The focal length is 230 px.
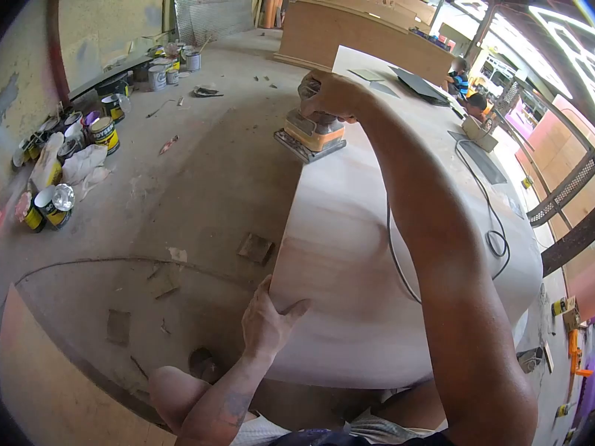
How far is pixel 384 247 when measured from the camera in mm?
370

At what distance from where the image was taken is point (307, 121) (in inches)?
14.62

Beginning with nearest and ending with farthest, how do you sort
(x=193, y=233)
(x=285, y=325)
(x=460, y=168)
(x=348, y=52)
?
(x=285, y=325)
(x=460, y=168)
(x=193, y=233)
(x=348, y=52)

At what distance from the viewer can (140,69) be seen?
1463 millimetres

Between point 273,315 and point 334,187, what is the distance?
245mm

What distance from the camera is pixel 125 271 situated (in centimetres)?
69.9

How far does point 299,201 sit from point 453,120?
93.8 cm

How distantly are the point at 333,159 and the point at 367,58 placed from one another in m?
1.011

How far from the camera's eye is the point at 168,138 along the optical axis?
117.9 centimetres

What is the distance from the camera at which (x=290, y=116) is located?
38.7cm

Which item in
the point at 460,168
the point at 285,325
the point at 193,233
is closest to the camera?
the point at 285,325

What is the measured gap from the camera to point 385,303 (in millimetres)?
385

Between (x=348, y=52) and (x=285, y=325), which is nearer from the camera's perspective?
(x=285, y=325)

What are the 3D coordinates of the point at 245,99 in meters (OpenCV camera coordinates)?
(-0.409, -0.964, 1.569)

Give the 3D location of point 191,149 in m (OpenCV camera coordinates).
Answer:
(-0.614, -0.421, 1.178)

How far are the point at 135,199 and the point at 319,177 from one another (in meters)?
0.981

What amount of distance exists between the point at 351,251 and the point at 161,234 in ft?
2.691

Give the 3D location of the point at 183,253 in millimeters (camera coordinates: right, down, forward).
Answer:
(-460, 123, 835)

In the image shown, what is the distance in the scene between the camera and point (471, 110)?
1.416 meters

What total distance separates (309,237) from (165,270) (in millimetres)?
694

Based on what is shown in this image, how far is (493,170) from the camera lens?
0.644 metres
